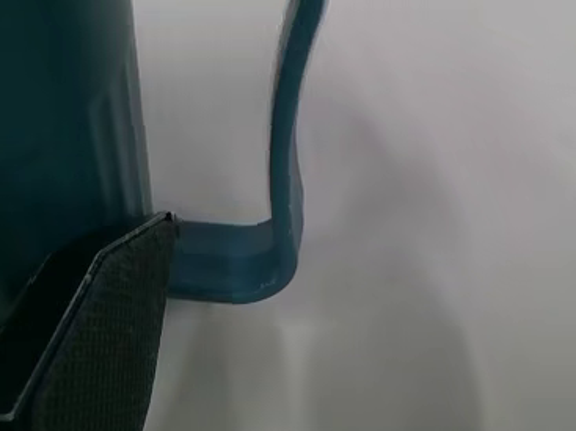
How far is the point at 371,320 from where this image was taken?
0.413 feet

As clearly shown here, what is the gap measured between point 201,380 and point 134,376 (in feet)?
0.119

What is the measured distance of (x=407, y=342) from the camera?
4.85 inches

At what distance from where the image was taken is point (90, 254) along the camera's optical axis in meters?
0.076

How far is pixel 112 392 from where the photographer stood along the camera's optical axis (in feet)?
0.240

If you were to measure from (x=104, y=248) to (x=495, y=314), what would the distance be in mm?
85

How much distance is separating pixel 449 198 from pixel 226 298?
0.062 m

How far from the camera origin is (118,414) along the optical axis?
0.245 feet

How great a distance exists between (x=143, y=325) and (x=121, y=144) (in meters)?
0.024

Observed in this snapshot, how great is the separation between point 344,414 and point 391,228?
0.151ft

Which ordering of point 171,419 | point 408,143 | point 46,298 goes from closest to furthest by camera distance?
point 46,298, point 171,419, point 408,143

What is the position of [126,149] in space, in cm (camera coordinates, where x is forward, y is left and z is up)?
(8.2, 2.1, 0.9)

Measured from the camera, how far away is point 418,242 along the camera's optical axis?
0.458 feet

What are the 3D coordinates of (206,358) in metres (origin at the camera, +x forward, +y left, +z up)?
(0.118, 0.015, -0.027)

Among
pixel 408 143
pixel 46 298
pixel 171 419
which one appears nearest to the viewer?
pixel 46 298

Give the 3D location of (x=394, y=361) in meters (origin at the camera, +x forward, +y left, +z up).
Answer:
(0.121, -0.021, -0.028)

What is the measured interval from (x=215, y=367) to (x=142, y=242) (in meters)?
0.040

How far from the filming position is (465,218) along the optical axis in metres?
0.145

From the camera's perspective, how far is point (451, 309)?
0.129 m

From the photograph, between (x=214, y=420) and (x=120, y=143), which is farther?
(x=214, y=420)

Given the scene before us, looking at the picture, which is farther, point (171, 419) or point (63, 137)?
point (171, 419)

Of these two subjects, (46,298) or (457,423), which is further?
(457,423)

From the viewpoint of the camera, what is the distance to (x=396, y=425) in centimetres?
11.3
